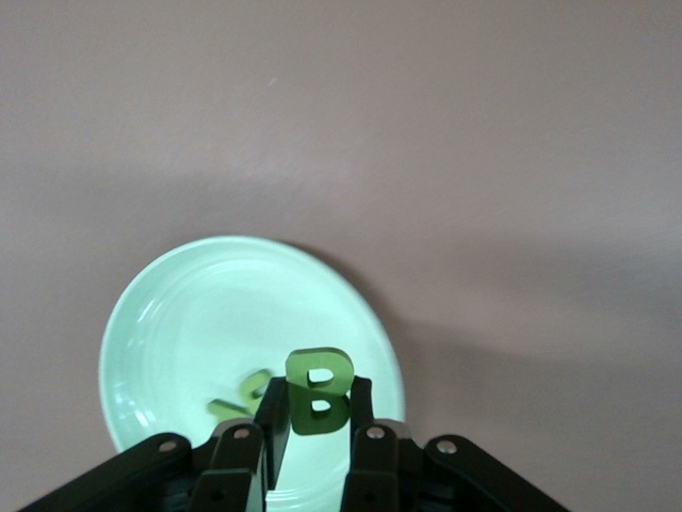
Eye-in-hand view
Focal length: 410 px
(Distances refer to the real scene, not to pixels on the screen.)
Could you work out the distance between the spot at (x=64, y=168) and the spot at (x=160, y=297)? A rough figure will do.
around 0.12 m

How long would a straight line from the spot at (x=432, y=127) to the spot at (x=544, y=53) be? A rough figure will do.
around 0.07 m

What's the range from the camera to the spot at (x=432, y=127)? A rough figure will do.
around 0.24 m

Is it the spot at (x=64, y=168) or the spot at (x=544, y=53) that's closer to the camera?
the spot at (x=544, y=53)

